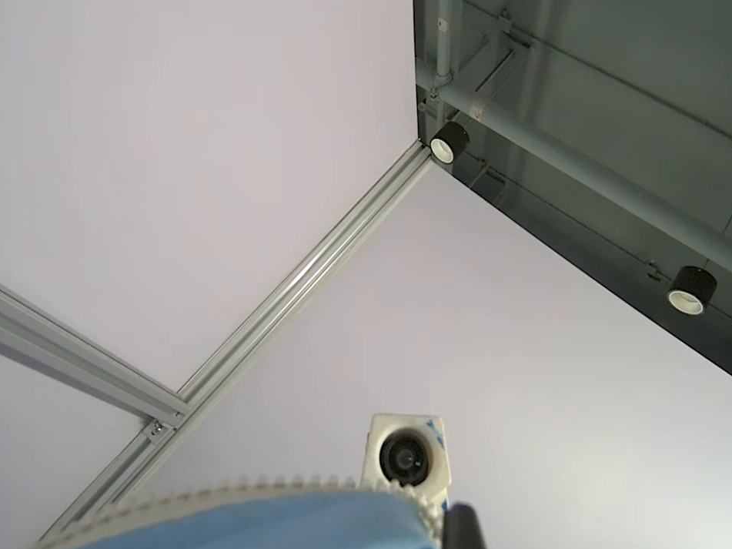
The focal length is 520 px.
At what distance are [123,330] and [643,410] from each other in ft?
2.234

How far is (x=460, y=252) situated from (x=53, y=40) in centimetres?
60.1

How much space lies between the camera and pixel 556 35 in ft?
9.022

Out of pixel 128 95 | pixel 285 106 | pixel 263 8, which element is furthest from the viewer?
pixel 285 106

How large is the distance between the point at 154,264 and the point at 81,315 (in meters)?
0.080

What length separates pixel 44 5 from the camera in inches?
13.82

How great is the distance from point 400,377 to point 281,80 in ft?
1.366

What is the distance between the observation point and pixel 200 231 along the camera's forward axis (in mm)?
594

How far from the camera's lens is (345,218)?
833 mm

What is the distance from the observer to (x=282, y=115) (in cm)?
59.0

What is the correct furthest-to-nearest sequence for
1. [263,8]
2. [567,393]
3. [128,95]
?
[567,393] → [263,8] → [128,95]

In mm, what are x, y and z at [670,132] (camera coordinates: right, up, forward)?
(1657, 722, 2631)

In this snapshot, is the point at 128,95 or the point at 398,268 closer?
the point at 128,95

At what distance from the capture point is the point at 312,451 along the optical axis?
734 millimetres

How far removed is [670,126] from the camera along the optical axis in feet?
8.599

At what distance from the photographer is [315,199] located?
737 millimetres

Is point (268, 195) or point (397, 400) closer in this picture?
point (268, 195)

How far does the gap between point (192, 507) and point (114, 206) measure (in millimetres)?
456

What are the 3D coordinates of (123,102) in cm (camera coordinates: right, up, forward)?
(-19.4, 13.1, 43.5)

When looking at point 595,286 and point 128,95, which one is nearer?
point 128,95

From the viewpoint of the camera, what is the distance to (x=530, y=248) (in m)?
0.824

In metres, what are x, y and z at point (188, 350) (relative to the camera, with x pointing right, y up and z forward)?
(-0.223, -0.090, 0.699)

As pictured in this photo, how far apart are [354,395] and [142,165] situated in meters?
0.417
